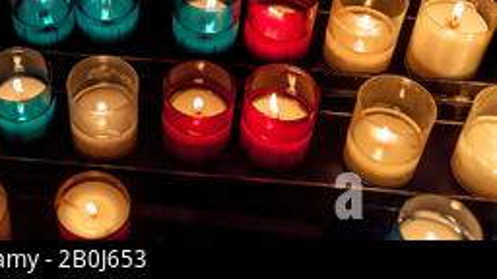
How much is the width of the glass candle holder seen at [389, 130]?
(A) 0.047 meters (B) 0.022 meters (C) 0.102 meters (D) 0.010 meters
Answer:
A
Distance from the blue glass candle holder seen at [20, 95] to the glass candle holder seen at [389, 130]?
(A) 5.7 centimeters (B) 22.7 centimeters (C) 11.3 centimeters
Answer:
B
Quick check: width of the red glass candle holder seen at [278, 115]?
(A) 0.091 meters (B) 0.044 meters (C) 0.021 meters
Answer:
B
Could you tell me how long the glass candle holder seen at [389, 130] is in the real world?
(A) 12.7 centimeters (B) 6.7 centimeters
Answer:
B
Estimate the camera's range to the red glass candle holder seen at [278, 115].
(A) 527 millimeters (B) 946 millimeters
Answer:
B
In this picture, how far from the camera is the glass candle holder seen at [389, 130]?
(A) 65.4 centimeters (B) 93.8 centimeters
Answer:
B
